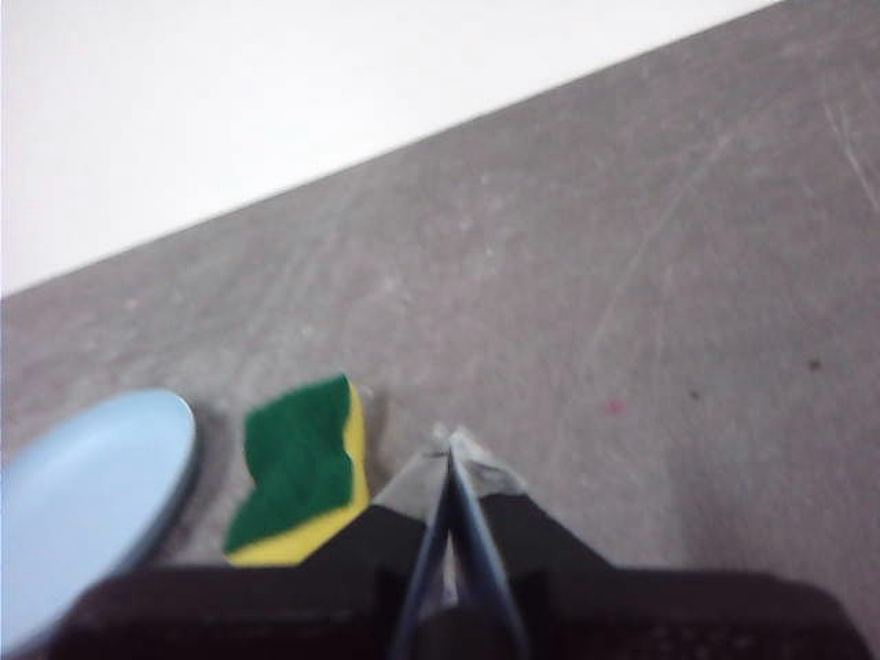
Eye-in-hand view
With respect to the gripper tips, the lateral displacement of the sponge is 3in to the left.
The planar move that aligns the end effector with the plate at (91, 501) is 9in to the left and 7in down.
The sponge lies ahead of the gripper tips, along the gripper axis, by 6in.
